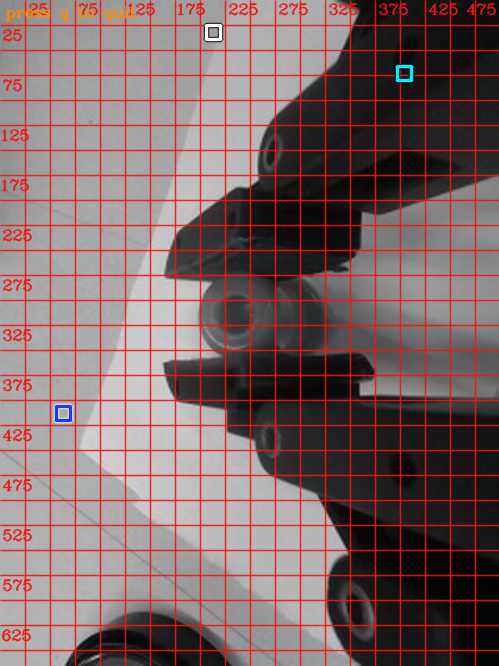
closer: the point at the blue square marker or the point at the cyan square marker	The point at the cyan square marker
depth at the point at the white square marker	14cm
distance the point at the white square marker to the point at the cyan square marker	11cm
